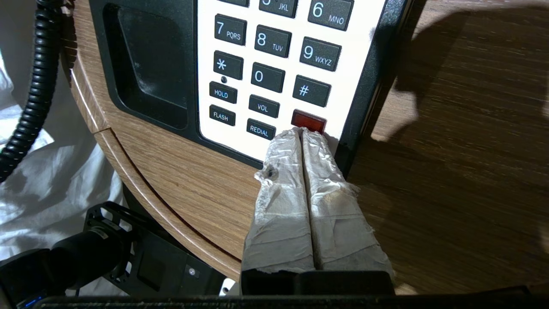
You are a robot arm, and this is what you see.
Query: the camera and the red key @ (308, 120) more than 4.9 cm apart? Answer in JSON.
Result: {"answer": true}
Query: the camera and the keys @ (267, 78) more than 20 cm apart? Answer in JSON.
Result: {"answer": false}
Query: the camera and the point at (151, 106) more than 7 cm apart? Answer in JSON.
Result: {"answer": true}
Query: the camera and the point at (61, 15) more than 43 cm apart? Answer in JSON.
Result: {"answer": false}
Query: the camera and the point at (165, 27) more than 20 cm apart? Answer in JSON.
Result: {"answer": false}
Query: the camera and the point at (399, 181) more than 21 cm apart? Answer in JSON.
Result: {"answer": false}
